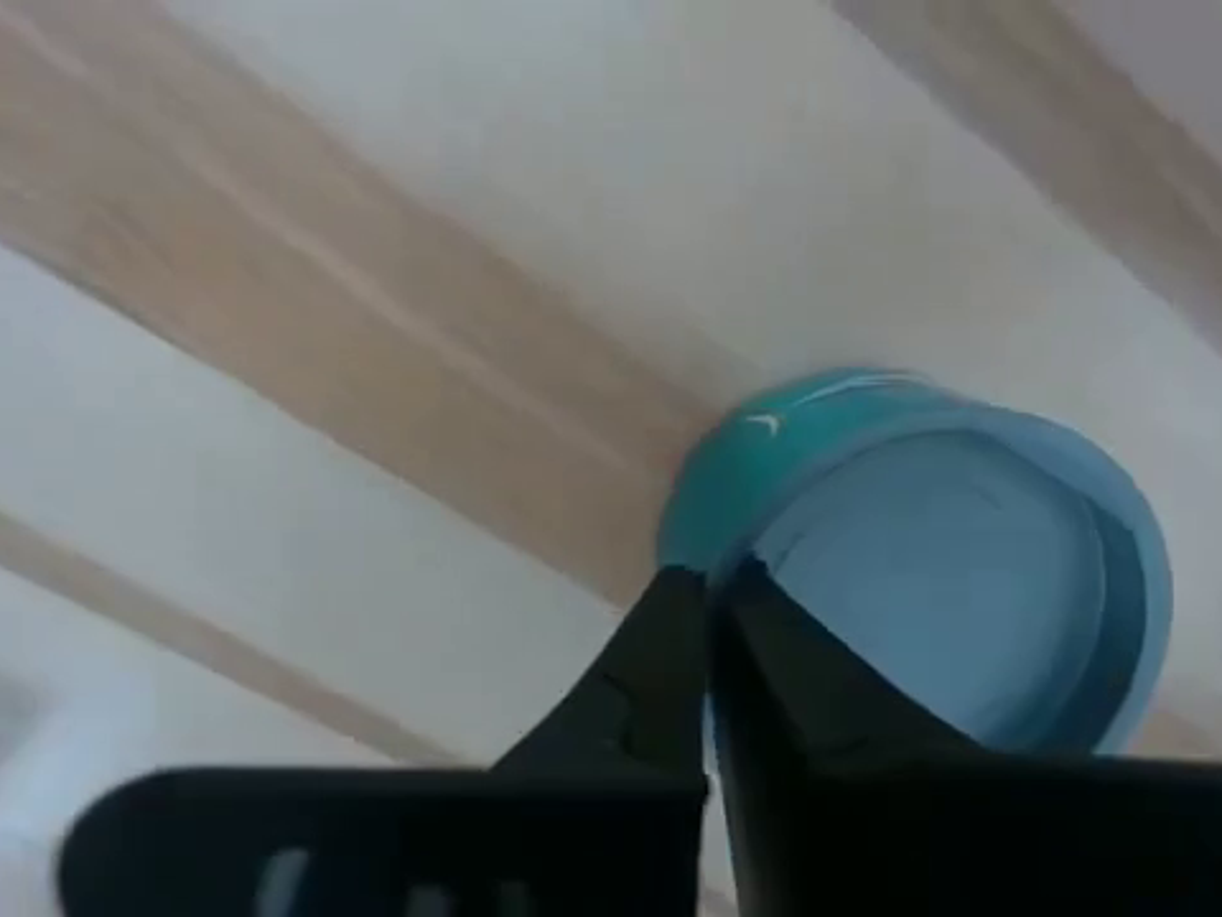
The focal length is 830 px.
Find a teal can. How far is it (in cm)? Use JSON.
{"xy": [940, 518], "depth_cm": 13.1}
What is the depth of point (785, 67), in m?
0.116
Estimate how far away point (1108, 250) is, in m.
0.125
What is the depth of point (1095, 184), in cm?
12.2
